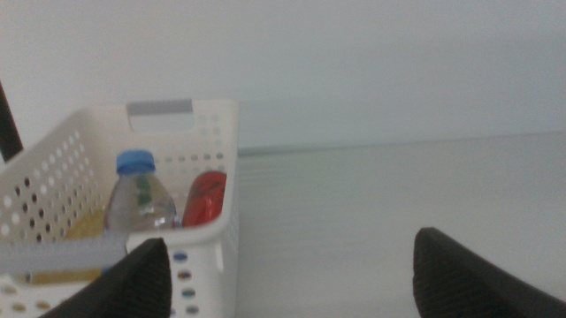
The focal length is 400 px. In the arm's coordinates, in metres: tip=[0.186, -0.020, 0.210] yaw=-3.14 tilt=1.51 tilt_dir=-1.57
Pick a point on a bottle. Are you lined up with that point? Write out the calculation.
Bottle: at (140, 211)
Where the gripper would land if it went straight down: below the picture
Gap right in the picture ≈ -0.138 m
Gap up in the picture ≈ 0.219 m
Picture right, in the arm's axes = (cos(yaw), sin(yaw)) = (cos(-3.14), sin(-3.14)) = (-1.000, -0.002)
Picture up, in the arm's axes = (-sin(yaw), cos(yaw)) = (0.002, -1.000)
Move = gap right × picture right + gap up × picture up = -0.138 × (-1.000, -0.002) + 0.219 × (0.002, -1.000) = (0.138, -0.219) m
Target = tip + move = (0.186, -0.020) + (0.138, -0.219) = (0.324, -0.239) m
Distance to move = √(0.138² + (-0.219)²) = 0.259 m
Lined up (within 0.02 m)? 0.259 ≥ 0.02, so no
